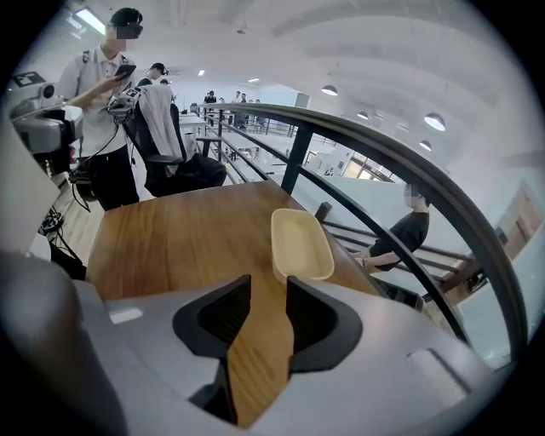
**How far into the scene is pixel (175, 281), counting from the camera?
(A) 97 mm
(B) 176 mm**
B

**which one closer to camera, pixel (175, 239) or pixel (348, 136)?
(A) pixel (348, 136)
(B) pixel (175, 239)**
B

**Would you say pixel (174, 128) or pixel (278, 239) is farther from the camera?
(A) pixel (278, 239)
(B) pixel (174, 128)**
B

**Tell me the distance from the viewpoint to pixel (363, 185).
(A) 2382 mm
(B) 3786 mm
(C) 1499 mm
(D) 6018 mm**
C

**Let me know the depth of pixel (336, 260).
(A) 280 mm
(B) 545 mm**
A

